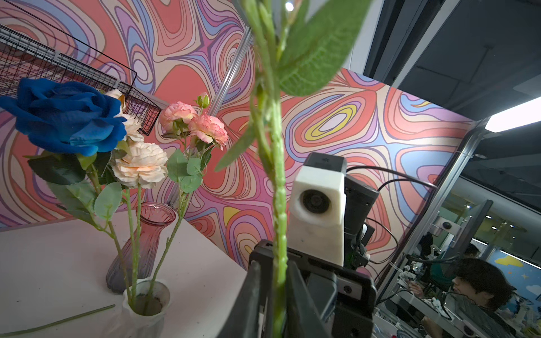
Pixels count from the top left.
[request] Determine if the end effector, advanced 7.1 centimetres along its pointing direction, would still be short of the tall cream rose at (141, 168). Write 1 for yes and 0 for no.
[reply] 1
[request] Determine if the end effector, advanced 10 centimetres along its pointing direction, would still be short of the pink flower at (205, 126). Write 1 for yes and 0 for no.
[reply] 1
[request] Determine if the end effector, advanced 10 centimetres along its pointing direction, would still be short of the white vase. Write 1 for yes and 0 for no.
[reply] 0
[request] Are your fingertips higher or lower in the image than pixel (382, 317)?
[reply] higher
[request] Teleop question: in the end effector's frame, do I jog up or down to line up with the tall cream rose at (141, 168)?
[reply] down
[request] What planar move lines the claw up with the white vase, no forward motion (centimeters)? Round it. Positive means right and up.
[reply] [-20, -21]
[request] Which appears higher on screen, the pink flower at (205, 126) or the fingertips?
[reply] the pink flower at (205, 126)
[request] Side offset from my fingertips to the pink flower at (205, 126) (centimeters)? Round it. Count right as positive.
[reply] -12
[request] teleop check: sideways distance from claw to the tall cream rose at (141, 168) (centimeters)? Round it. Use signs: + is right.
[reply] -18
